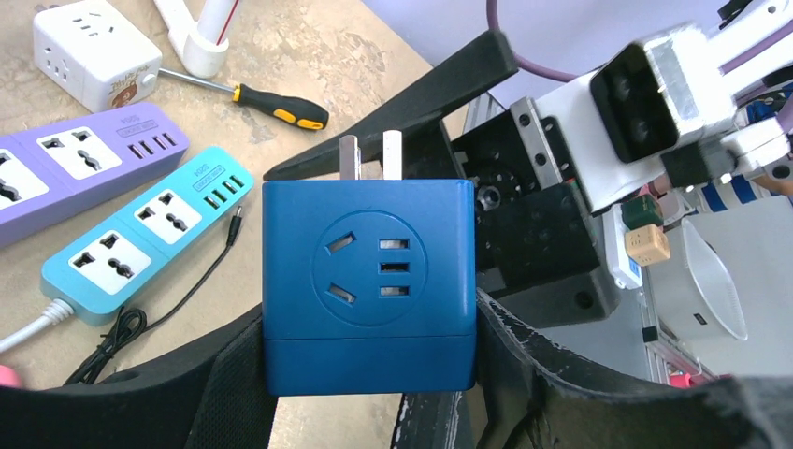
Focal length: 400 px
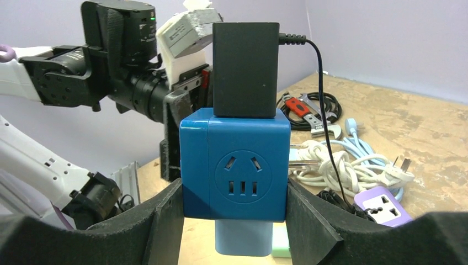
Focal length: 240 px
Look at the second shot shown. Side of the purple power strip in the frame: right.
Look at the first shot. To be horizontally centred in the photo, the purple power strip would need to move right.
